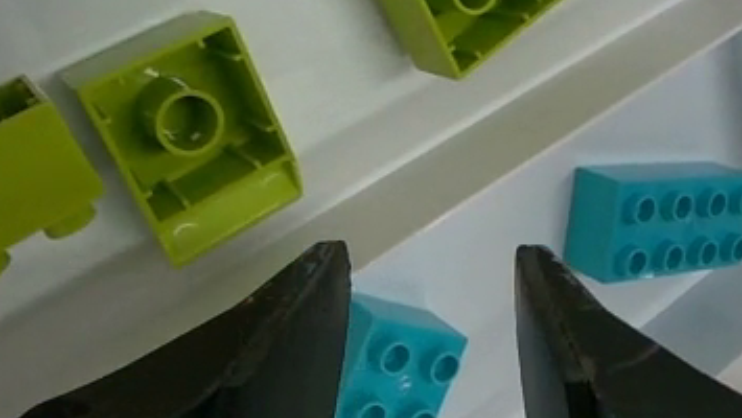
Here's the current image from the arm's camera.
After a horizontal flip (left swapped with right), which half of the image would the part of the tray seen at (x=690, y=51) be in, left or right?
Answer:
Left
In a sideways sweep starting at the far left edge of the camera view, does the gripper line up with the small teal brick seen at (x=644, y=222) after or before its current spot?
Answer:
After
